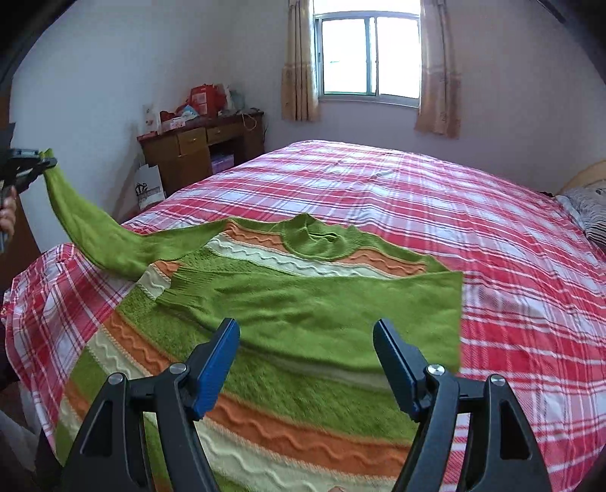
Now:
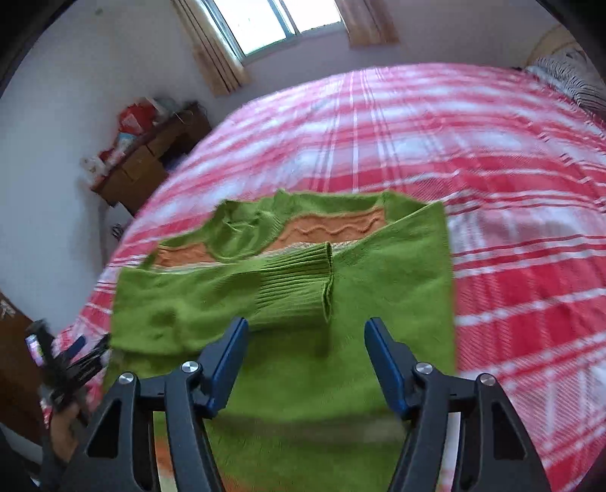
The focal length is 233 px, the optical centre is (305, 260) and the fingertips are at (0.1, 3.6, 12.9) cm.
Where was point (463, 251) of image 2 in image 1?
[466, 305]
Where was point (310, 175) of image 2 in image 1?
[375, 224]
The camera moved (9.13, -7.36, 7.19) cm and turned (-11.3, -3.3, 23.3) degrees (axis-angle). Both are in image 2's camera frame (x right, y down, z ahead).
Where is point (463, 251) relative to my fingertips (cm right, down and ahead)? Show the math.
Match in image 1: (466, 305)
Lens distortion: too large to triangulate
Estimated depth ≈ 16.8 cm
Right of the camera ≈ 13.7 cm
Down from the camera ≈ -0.8 cm
Offset = (right, down, depth) - fingertips = (13.7, -0.8, 16.8) - (0.1, 3.6, 12.9) = (13.6, -4.4, 3.9) cm
Between the fingers? no
